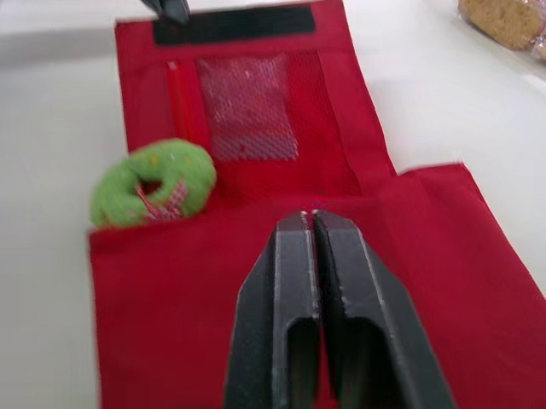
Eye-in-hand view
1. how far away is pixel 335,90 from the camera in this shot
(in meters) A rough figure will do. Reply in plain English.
The camera sees pixel 335,90 at a depth of 0.25 m.
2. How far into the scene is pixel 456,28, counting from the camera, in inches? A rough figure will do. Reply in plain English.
The distance between the lens and pixel 456,28 is 17 in.
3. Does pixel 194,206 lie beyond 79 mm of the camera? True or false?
True
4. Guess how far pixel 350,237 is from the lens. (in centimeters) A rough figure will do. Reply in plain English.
From the viewpoint of this photo, pixel 350,237 is 7 cm away.
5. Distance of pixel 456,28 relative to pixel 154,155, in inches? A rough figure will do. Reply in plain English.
In the real scene, pixel 154,155 and pixel 456,28 are separated by 17 in, point to point.
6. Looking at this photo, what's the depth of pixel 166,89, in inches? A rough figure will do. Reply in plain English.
Along the camera's viewing axis, pixel 166,89 is 10 in out.
